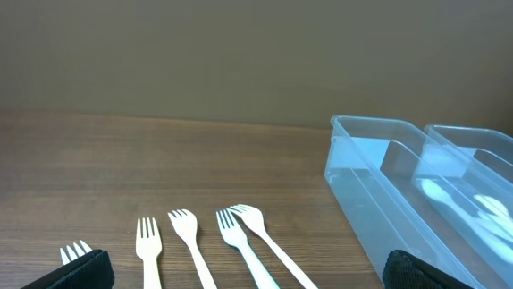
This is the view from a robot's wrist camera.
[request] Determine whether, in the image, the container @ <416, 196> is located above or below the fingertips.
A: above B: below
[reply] A
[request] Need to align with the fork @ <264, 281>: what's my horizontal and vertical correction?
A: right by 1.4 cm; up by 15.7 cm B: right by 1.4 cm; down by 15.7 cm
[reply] B
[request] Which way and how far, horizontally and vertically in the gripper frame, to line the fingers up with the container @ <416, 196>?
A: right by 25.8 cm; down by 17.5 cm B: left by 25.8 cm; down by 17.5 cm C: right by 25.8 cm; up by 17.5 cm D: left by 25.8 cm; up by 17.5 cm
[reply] A
